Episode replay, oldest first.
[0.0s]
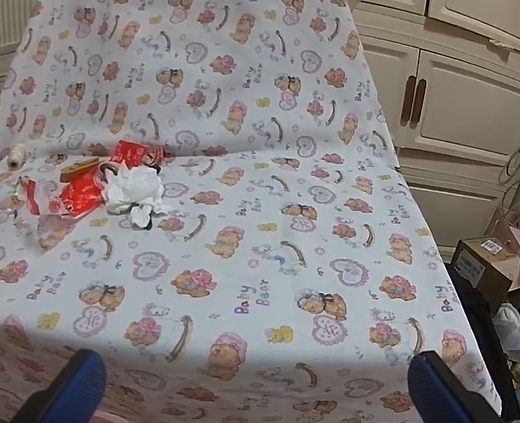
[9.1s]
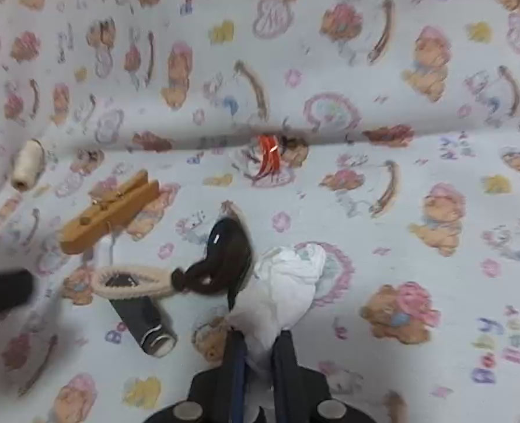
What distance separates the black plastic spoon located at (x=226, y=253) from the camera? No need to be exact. Roughly 0.16 m
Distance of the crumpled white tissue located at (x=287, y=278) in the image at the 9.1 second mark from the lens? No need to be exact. Roughly 0.14 m
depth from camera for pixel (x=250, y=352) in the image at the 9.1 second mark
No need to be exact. Roughly 0.11 m
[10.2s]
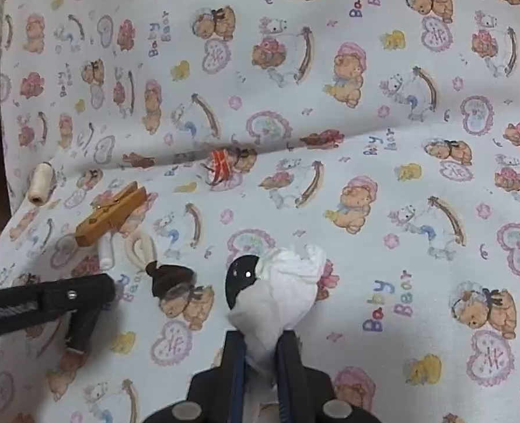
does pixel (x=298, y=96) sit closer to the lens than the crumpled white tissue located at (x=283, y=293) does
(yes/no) No
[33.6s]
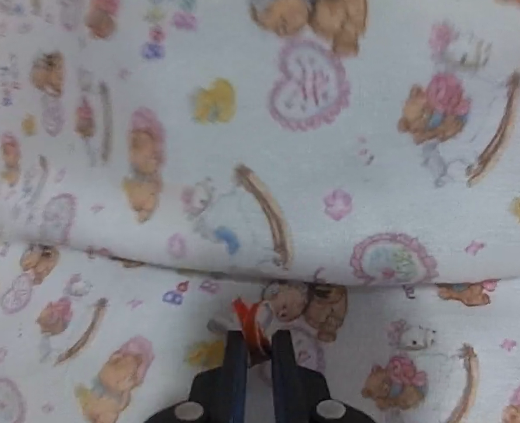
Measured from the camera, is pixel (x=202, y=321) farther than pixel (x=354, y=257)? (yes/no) Yes
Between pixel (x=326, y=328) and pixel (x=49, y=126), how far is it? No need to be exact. Roughly 0.20 m
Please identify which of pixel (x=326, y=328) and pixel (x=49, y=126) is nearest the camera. Pixel (x=326, y=328)
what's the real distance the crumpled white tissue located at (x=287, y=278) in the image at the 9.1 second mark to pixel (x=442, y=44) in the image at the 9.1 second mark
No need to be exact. Roughly 0.17 m
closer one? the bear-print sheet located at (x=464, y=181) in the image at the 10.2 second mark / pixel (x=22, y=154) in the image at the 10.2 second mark The bear-print sheet located at (x=464, y=181) in the image at the 10.2 second mark
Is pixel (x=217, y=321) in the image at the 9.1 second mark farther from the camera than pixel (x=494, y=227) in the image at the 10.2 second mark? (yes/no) No
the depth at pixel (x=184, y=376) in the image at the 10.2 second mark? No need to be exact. Roughly 0.17 m
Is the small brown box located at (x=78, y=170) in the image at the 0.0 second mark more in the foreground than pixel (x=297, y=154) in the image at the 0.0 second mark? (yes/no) Yes
